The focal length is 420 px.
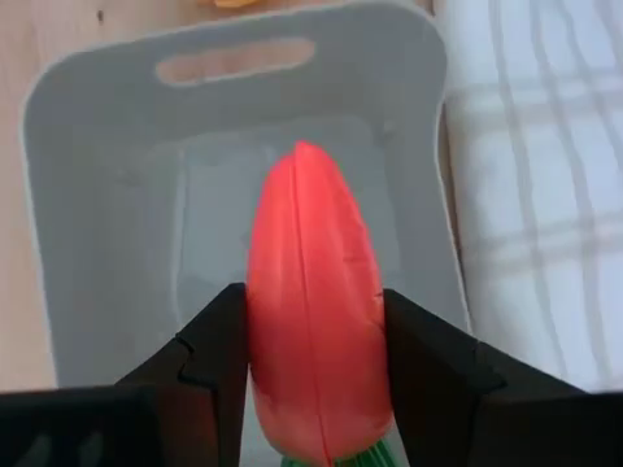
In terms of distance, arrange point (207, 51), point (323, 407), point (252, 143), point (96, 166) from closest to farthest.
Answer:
point (323, 407)
point (207, 51)
point (96, 166)
point (252, 143)

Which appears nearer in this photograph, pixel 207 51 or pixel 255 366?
pixel 255 366

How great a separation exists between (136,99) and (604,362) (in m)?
0.225

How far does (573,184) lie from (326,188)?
0.494 feet

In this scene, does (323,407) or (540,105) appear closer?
(323,407)

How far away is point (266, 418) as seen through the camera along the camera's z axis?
0.298 ft

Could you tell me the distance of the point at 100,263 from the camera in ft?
0.627

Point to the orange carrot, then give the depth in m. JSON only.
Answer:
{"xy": [312, 280], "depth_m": 0.087}

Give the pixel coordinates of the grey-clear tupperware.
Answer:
[47, 195]

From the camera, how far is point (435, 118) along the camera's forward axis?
167 millimetres

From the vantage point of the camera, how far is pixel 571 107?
0.195 meters

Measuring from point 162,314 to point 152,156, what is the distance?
0.258ft

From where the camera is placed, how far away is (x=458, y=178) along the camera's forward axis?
19.8 centimetres

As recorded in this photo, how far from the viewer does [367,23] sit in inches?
5.67

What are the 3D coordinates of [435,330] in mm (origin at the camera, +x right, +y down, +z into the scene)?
(23, 18, 81)

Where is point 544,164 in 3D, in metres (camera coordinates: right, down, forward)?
(0.102, -0.030, 0.191)

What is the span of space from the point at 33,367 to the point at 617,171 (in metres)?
0.290

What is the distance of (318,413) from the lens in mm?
87

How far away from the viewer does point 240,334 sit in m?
0.078
